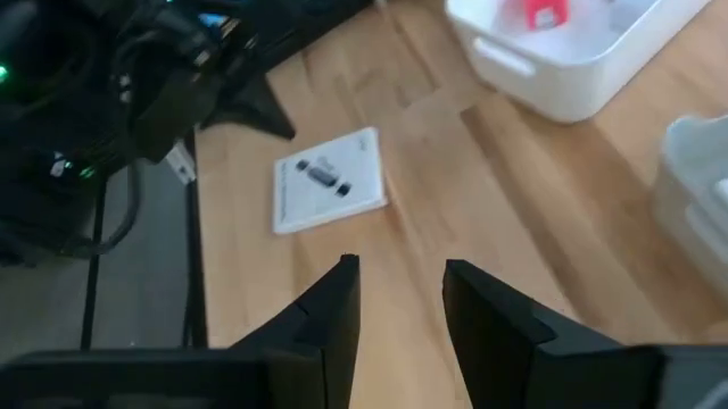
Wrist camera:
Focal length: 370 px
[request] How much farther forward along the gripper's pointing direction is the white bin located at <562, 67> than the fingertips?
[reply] Along the tool axis, the white bin located at <562, 67> sits beyond the tool tip by 0.159 metres.
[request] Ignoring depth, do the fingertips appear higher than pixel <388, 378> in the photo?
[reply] Yes.
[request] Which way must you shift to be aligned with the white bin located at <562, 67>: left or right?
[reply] Relative to the end effector, the white bin located at <562, 67> falls on the right.
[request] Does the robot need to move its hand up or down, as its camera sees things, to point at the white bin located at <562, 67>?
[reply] Judging by the wrist camera, the tool tip reaches alignment with the white bin located at <562, 67> by moving up.
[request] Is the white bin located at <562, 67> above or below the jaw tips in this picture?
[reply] In the picture, the white bin located at <562, 67> is above the jaw tips.
